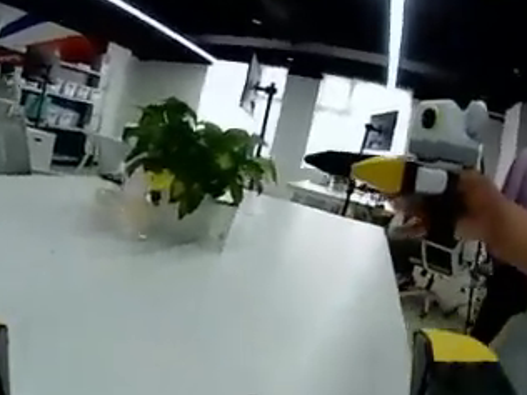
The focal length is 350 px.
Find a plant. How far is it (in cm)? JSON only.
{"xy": [195, 159], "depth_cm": 82.0}
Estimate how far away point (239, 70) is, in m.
5.666
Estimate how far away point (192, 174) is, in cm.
81.1
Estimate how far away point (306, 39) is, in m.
4.782
